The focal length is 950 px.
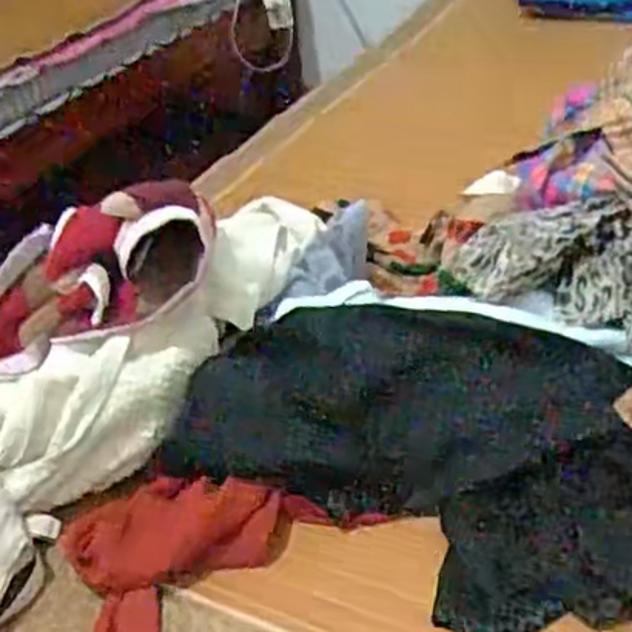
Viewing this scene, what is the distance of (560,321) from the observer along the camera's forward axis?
2.631 feet

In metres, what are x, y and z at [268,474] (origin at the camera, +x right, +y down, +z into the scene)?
(-0.035, 0.118, 0.699)

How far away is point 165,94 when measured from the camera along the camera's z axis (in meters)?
2.241

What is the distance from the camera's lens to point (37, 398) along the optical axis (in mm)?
684

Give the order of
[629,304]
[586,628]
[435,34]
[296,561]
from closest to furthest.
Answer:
[586,628]
[296,561]
[629,304]
[435,34]

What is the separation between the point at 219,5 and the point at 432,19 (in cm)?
76.6

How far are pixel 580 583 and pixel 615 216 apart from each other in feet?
1.040

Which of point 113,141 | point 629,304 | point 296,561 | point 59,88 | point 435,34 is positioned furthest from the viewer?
point 113,141

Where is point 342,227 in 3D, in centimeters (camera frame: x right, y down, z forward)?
(2.5, -8.5, 95.2)

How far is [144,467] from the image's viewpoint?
73.1 centimetres

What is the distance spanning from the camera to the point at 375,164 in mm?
1316

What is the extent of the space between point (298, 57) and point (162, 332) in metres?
2.065

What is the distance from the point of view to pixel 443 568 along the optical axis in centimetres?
64.9

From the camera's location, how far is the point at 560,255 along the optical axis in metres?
0.820

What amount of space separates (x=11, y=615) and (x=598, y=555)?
1.329 ft

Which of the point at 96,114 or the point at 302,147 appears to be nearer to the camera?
the point at 302,147

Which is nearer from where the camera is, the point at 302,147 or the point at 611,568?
the point at 611,568

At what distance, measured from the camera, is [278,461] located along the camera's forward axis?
27.68 inches

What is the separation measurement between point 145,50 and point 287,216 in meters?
1.311

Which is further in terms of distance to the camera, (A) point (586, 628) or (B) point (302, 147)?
(B) point (302, 147)

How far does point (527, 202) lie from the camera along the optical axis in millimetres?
939

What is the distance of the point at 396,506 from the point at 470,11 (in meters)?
1.315

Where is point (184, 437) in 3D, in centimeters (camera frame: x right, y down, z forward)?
(-10.0, 9.2, 70.7)
